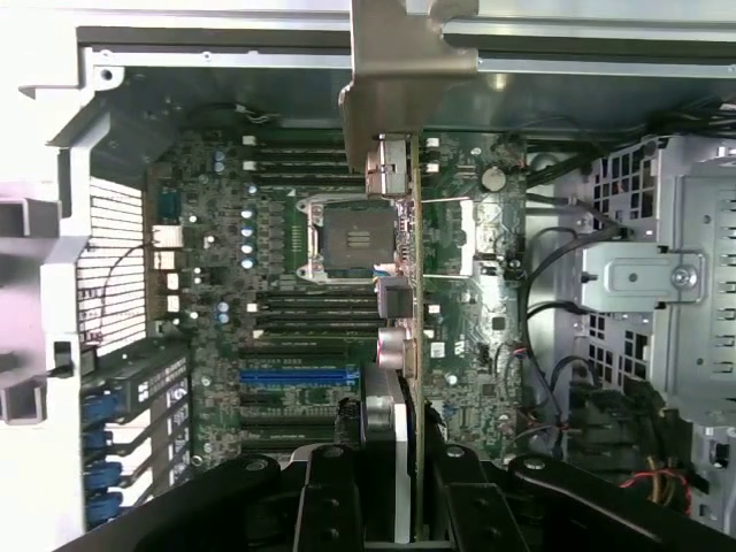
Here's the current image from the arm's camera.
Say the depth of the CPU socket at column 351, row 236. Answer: 379 mm
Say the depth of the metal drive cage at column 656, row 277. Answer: 310 mm
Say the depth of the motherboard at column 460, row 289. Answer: 386 mm
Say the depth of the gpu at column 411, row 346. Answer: 132 mm
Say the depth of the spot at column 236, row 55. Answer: 226 mm
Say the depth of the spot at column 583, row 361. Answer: 380 mm
